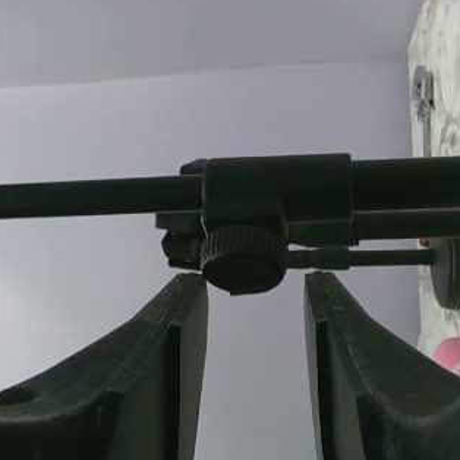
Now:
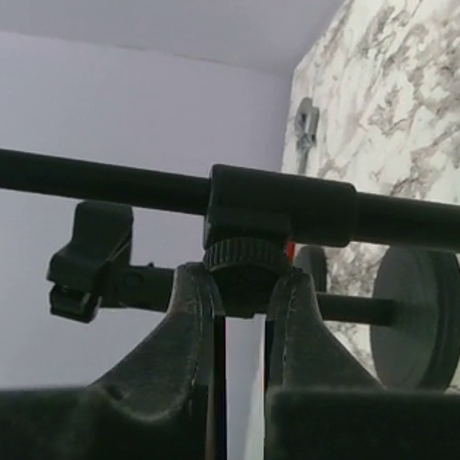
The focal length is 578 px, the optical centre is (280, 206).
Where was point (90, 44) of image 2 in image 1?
[212, 71]
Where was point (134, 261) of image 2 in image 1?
hidden
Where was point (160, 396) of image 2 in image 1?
on the gripper
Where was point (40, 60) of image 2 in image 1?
[172, 95]
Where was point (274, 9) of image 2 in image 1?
out of view
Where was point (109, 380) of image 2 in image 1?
on the gripper
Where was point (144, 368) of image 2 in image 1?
on the gripper
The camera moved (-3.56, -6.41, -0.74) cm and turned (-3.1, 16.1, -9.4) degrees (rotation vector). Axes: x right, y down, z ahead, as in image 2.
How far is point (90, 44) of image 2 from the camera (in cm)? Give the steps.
Same point in image 1: (212, 71)
Lens distortion: small
Corrected for the turn = (212, 71) rotated by (3.1, -16.1, 9.4) degrees = (64, 2)
Disparity in y = 2 - 44 = -42 px
Pixels from centre = 2 - 206 = -204 px
Depth = (focal length × move down - pixels from centre × move ahead) / disparity = (578 × (-6.41) - (-204) × (-0.74)) / (-42) = (-3704.98 - 150.96) / (-42) = -3855.94 / (-42) = 91.8 cm
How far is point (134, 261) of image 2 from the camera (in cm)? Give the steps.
Same point in image 1: hidden, so can't triangulate
Depth by eye ≈ 91.9 cm
